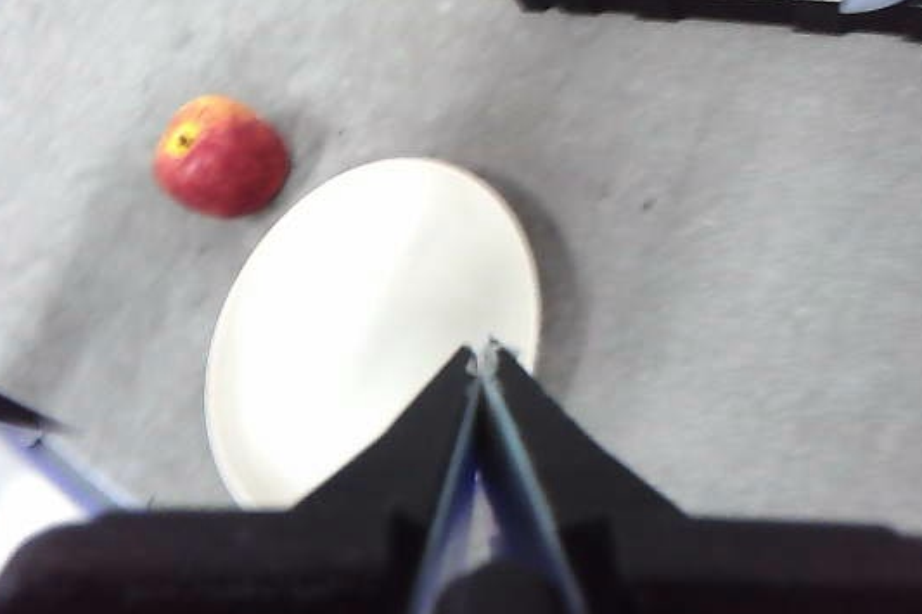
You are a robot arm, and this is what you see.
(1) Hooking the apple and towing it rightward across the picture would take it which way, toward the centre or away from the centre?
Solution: toward the centre
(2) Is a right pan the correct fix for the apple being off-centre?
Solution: no
